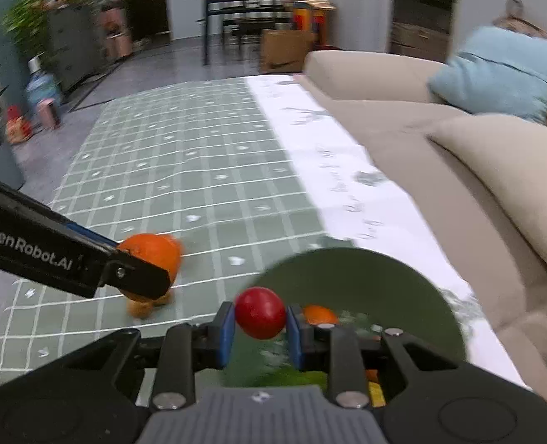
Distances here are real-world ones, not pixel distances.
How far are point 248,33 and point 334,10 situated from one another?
3.184 ft

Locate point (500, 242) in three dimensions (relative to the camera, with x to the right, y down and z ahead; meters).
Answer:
(0.360, 0.028, 0.397)

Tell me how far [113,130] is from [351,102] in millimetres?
635

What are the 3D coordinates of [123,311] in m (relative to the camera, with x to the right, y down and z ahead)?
(-0.171, 0.101, 0.316)

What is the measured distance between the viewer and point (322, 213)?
435mm

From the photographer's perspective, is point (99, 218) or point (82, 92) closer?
point (99, 218)

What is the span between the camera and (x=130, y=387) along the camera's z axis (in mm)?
66

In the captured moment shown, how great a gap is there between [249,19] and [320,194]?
3248mm

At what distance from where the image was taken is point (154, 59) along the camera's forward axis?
11.050 ft

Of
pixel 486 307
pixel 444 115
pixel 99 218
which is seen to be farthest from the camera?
pixel 444 115

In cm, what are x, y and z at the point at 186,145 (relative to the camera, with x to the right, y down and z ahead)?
(-17.5, -15.6, 60.2)

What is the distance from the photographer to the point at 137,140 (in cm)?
63.4

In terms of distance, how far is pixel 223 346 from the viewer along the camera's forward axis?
0.09 m

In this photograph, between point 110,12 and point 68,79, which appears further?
point 110,12

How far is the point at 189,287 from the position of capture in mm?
345

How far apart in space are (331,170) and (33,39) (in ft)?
9.51

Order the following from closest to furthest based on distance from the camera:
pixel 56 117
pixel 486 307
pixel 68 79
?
pixel 486 307 < pixel 56 117 < pixel 68 79

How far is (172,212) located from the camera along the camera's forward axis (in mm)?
444

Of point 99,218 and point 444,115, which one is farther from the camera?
point 444,115

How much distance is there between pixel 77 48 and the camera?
8.019 ft

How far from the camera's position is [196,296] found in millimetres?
336

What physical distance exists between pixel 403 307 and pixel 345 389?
0.794ft

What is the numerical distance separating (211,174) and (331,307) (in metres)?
0.31
